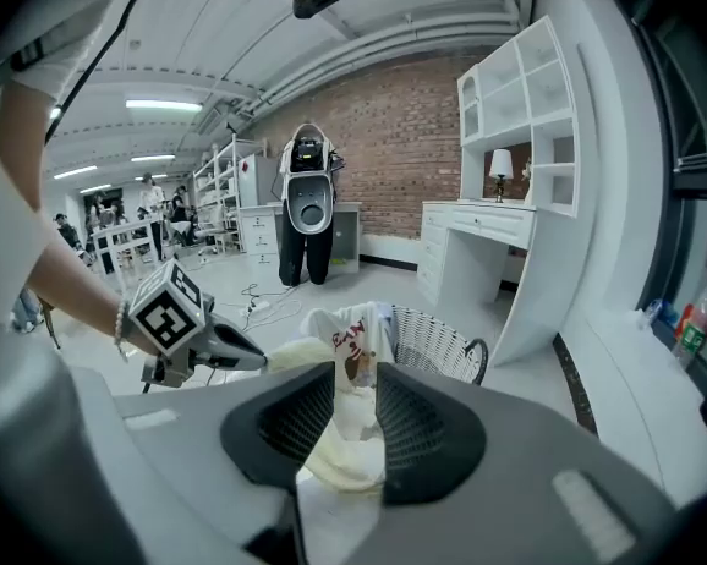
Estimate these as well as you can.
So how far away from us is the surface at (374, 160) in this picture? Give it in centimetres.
185.5cm
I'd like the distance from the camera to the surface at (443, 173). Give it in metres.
1.535m
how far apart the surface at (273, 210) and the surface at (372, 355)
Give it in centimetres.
157.2cm
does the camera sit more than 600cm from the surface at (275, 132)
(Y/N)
N
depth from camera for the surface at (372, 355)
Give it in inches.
22.7in
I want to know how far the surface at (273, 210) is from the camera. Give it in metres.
1.578m
